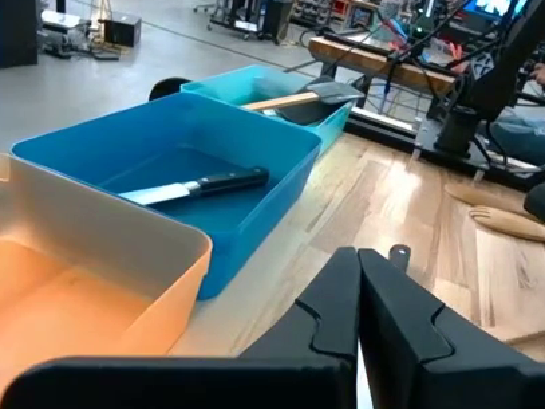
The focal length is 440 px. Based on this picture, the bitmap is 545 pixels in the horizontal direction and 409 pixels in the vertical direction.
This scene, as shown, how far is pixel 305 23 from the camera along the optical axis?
181.86 inches

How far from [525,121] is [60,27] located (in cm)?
360.6

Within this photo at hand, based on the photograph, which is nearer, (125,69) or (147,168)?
(147,168)

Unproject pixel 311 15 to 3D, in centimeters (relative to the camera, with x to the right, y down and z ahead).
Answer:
(41.8, -200.0, 455.2)

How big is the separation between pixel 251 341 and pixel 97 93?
10.468 ft

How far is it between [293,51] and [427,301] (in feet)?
16.88

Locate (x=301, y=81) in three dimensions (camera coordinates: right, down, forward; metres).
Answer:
(0.052, -0.211, 0.742)

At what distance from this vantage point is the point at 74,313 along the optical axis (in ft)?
0.98

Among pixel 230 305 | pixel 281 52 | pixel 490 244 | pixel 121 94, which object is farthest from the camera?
pixel 281 52

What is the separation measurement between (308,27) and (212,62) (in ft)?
3.67

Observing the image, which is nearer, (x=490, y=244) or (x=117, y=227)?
(x=117, y=227)

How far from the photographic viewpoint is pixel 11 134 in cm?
236.2

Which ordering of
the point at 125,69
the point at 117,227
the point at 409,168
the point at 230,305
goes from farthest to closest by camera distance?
1. the point at 125,69
2. the point at 409,168
3. the point at 230,305
4. the point at 117,227

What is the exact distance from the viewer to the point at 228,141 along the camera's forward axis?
543 millimetres

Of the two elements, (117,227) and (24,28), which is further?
(24,28)

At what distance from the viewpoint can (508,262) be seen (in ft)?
1.52

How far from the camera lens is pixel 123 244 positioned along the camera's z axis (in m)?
0.31

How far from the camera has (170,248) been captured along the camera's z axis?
289mm

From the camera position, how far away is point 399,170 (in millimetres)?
644

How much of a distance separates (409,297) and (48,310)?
284 millimetres

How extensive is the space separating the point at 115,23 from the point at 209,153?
12.607 feet

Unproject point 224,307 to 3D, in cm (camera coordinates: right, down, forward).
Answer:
(-3.5, 7.6, 32.8)

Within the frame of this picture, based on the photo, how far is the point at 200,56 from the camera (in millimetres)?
4482
